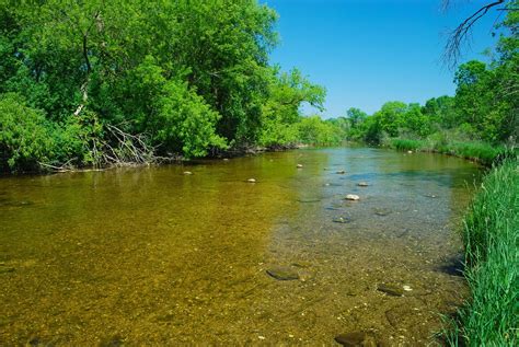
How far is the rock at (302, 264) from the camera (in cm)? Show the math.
Opposite edges: (291, 263), (311, 265)
Actual span ≈ 34.0 cm
Span in pixels = sqrt((311 - 291)^2 + (265 - 263)^2) = 20 px
Focal length ≈ 360 px
Depth = focal length * actual span / span in pixels = 360 * 34.0 / 20 = 612.0 cm
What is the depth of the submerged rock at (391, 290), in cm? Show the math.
Opposite edges: (377, 287), (403, 293)
Actual span ≈ 38.4 cm
Span in pixels = sqrt((403 - 377)^2 + (293 - 287)^2) = 27 px
Depth = focal length * actual span / span in pixels = 360 * 38.4 / 27 = 512.0 cm
